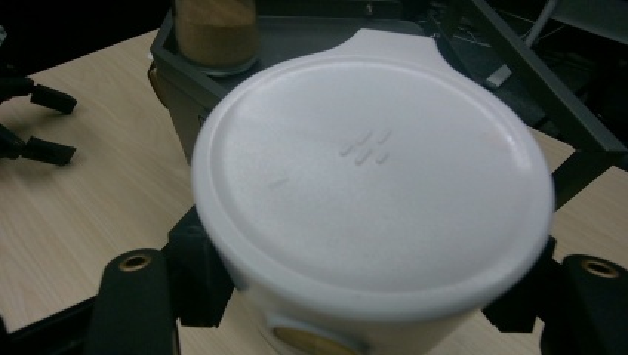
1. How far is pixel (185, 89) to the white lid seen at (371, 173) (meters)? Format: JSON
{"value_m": 0.201}
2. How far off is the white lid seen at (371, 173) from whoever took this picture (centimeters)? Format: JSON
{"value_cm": 7.0}
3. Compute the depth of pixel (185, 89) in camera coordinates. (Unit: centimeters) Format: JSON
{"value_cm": 23.1}
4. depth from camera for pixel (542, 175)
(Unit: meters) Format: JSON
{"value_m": 0.068}
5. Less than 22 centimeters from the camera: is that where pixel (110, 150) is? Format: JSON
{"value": false}
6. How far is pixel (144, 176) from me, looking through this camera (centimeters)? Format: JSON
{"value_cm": 33.3}
